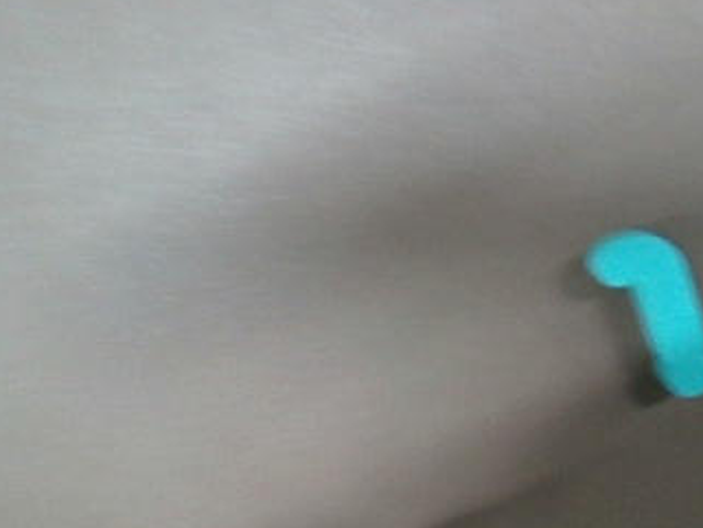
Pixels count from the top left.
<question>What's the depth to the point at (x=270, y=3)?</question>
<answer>15.3 cm</answer>
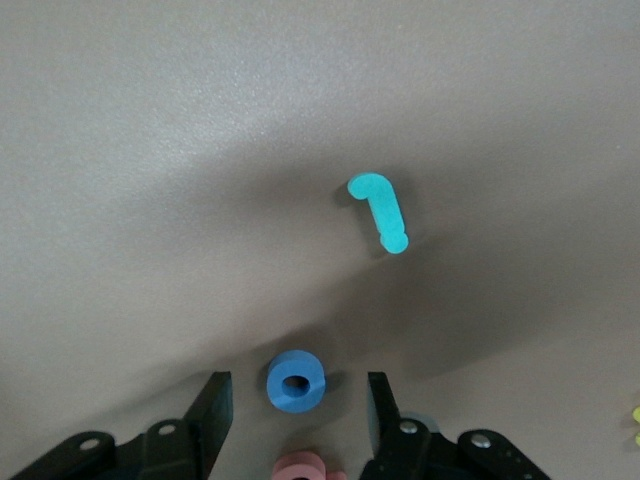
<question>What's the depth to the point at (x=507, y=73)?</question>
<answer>14.2 cm</answer>
